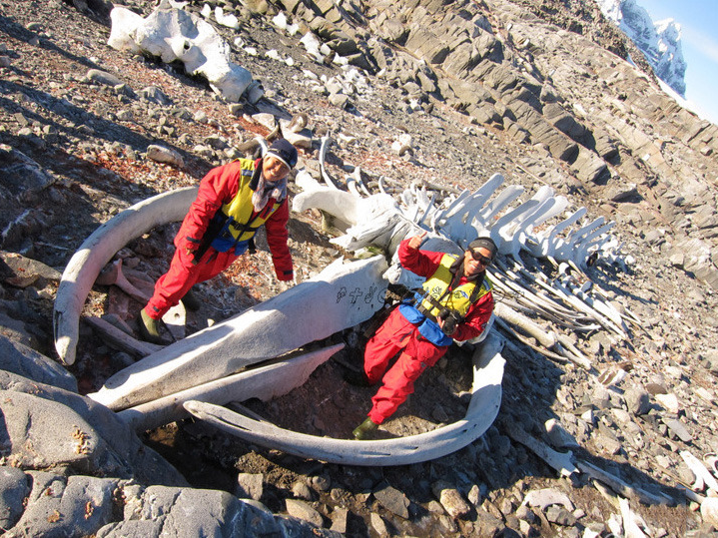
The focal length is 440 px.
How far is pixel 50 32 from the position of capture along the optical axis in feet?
23.9

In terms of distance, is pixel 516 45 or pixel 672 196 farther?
pixel 516 45

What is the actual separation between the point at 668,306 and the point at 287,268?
10.2 metres

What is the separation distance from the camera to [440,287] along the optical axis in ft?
12.1

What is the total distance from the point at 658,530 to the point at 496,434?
1.57m

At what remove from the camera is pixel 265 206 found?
3244 millimetres

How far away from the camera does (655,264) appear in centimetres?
1290

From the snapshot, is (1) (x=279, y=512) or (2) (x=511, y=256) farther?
(2) (x=511, y=256)

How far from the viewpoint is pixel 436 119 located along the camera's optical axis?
48.4 feet

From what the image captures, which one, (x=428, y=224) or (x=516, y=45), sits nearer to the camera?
(x=428, y=224)

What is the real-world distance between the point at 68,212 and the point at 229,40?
30.6 ft

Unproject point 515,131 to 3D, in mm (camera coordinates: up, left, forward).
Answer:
(5393, -6134, 17360)

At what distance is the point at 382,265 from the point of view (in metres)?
4.29

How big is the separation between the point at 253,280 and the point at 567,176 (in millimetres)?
14738

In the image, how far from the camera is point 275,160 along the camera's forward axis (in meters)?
3.10

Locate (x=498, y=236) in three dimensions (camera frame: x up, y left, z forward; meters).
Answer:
(0.49, -2.08, 6.59)

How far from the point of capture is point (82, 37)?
25.4 feet

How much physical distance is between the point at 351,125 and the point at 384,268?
706 centimetres

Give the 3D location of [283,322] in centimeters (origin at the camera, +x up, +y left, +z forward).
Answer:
(-40, 56, 327)

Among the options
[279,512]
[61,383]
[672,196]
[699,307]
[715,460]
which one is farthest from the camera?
[672,196]

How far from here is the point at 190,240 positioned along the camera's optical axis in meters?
3.12

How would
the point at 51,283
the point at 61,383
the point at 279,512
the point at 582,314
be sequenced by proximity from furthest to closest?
1. the point at 582,314
2. the point at 51,283
3. the point at 279,512
4. the point at 61,383

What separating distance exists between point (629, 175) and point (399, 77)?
34.8ft
